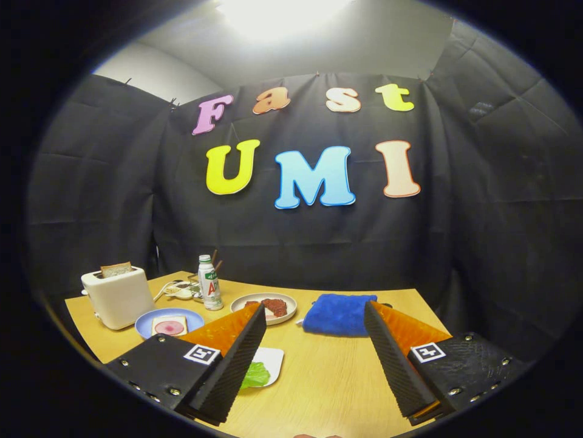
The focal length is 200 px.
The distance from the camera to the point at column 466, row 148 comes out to 0.443 m.
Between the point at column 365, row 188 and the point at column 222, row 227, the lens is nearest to the point at column 365, row 188.
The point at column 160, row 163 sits 0.958 m from the camera.
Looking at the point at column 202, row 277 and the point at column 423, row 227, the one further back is the point at column 423, row 227.
